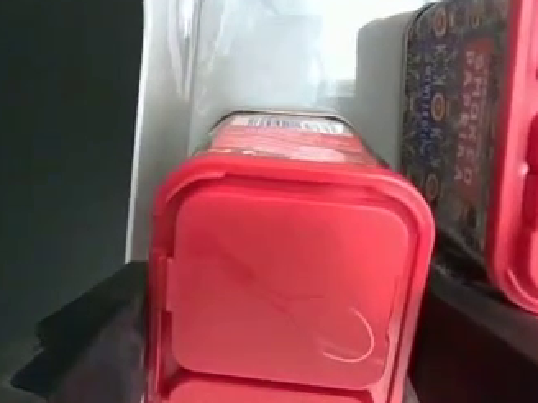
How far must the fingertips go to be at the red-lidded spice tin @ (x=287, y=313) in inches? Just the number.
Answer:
0.6
